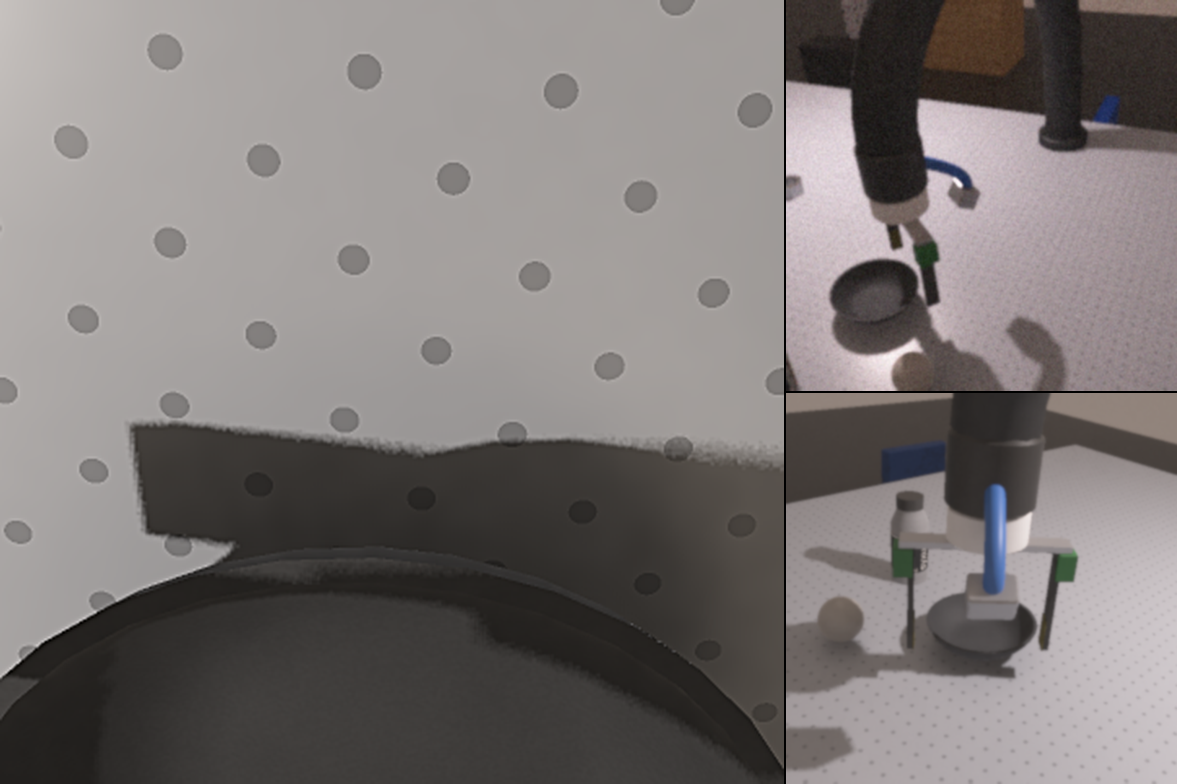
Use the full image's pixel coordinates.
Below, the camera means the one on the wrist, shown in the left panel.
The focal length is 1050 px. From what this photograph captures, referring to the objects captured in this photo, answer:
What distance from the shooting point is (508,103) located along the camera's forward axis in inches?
4.31

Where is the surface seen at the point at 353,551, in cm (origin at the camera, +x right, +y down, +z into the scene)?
(-0.4, 1.6, 10.8)

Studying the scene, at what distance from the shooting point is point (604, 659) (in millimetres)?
127

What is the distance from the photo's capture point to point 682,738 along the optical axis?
0.420 feet

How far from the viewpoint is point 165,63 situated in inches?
4.32

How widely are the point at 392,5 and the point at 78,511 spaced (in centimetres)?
7.3

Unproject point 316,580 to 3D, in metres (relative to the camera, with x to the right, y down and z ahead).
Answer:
(-0.007, 0.019, 0.105)

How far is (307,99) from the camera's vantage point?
4.35 inches

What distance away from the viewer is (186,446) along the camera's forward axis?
13.0cm

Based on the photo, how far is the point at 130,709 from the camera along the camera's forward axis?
139mm

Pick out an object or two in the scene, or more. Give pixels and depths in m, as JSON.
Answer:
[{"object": "bowl", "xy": [359, 736], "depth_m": 0.145}]

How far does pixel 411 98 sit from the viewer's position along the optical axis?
11.0 centimetres
